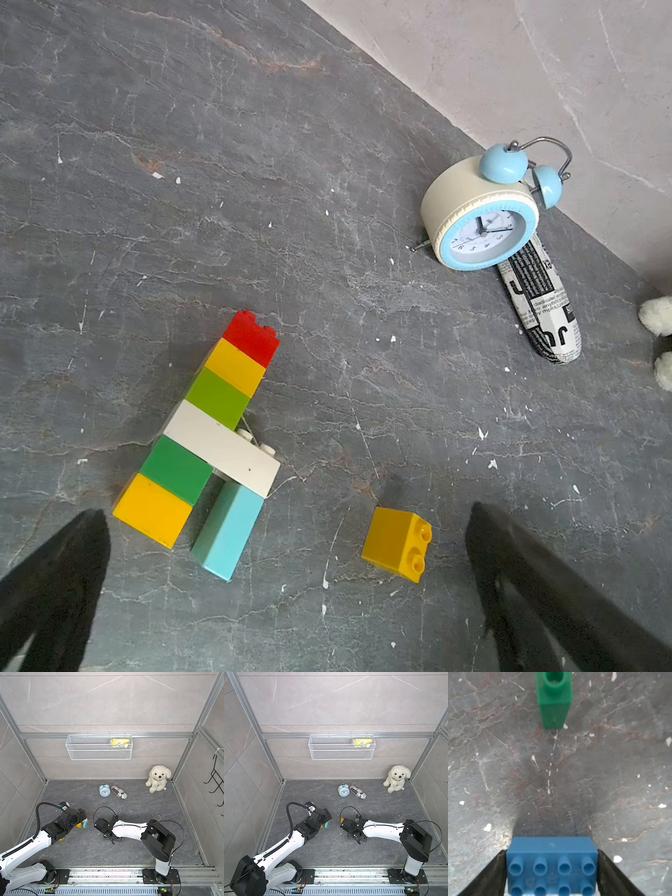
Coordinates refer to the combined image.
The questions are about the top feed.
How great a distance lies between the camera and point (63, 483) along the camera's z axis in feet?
0.584

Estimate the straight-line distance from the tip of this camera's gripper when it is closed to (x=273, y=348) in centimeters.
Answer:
13.9

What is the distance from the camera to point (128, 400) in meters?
0.203

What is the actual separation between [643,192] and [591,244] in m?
0.078

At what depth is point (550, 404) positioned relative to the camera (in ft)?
1.347

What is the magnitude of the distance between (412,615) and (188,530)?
162 mm

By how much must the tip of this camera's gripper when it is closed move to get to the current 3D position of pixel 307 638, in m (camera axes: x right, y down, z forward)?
(-0.006, 0.118, 0.128)

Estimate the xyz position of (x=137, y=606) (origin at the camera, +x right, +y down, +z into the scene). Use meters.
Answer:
(-0.101, 0.128, 0.183)

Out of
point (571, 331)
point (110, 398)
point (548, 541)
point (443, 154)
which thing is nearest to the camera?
point (110, 398)

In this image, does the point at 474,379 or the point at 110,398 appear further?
the point at 474,379

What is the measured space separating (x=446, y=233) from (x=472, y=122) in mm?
238

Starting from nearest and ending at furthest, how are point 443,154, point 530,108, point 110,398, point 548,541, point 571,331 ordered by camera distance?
point 110,398
point 548,541
point 571,331
point 443,154
point 530,108

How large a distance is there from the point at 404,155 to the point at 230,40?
0.639 feet

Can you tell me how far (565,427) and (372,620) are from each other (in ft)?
0.908

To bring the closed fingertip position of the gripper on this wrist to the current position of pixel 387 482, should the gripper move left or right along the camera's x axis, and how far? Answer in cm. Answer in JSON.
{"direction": "right", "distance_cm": 4.7}

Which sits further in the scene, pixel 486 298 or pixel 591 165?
pixel 591 165

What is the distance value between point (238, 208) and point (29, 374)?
0.169m

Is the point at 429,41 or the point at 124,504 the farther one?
the point at 429,41

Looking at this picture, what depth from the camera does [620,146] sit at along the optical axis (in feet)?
1.613

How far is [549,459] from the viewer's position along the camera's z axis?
1.264ft

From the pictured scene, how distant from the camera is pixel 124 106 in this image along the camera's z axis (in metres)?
0.247

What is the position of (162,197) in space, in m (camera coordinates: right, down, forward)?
(-0.121, -0.090, 0.245)

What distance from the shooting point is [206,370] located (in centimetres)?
20.1

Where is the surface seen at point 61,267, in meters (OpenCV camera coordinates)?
(-0.161, -0.038, 0.201)

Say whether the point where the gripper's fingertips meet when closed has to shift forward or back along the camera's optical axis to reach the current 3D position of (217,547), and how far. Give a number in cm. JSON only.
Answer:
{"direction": "forward", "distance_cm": 8.6}

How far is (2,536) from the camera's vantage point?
0.526 feet

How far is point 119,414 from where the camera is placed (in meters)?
0.199
